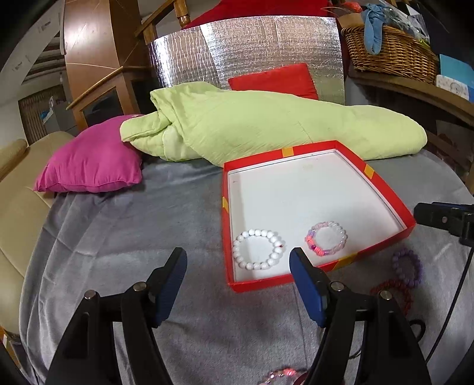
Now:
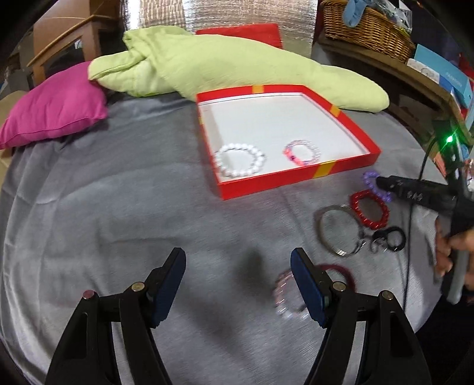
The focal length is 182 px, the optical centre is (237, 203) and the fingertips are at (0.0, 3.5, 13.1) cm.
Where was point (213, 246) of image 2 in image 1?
[215, 339]
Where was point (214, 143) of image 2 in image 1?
[236, 227]
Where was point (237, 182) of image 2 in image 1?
[249, 283]
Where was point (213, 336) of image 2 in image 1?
out of view
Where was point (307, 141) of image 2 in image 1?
[333, 222]
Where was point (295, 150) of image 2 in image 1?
[318, 235]
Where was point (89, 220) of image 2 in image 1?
[117, 288]
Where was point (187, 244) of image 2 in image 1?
[193, 332]
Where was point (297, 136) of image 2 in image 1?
[323, 215]
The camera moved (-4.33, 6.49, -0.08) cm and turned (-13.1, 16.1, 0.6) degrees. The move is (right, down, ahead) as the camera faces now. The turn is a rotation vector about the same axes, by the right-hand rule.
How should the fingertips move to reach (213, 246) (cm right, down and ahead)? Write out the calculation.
Match in image 1: (215, 339)
Lens distortion: significant, but it mostly cancels in the depth
Corrected for the turn = (215, 339) rotated by (13.1, -16.1, -0.6) degrees = (168, 290)
Parallax in x = 168 − 213 = -45 px
Pixels from centre = 168 − 237 = -69 px
Depth = (focal length × move right − pixels from centre × move ahead) / parallax = (182 × (-4.33) − (-69) × (-0.08)) / (-45) = (-788.06 − 5.52) / (-45) = -793.58 / (-45) = 17.6 cm
Right of the camera = (x − centre x) × depth / focal length = (213 − 237) × 17.6 / 182 = -2.3 cm
Down from the camera = (y − centre y) × depth / focal length = (246 − 203) × 17.6 / 182 = 4.2 cm
From the fingertips = (right, down, depth) − fingertips = (-2.3, 4.2, 17.6) − (0.0, 3.5, 13.1) = (-2.3, 0.7, 4.5) cm
Would closing now pinch that exact spot? no
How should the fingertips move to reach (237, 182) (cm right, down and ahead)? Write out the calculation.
Match in image 1: (249, 283)
Lens distortion: too large to triangulate
Estimated depth ≈ 19.1 cm
Right of the camera = (x − centre x) × depth / focal length = (237 − 237) × 19.1 / 182 = 0.0 cm
Down from the camera = (y − centre y) × depth / focal length = (182 − 203) × 19.1 / 182 = -2.2 cm
From the fingertips = (right, down, depth) − fingertips = (0.0, -2.2, 19.1) − (0.0, 3.5, 13.1) = (0.0, -5.7, 6.0) cm
Would closing now pinch that exact spot? no
